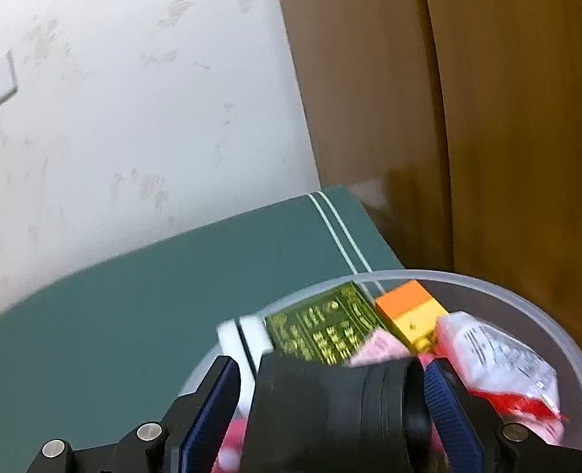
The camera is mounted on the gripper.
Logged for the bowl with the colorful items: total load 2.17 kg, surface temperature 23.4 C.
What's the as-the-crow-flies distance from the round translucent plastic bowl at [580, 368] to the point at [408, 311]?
About 10.4 centimeters, straight-line.
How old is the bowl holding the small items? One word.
Unknown
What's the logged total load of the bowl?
The bowl's total load is logged as 2.17 kg.
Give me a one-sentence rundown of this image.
A dark gripper is over a round bowl of small colorful items, sitting on a dark green surface with a pale wall and a brown panel behind.
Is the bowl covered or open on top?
Open on top
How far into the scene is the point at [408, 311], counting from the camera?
Depth: 19.1 centimeters.
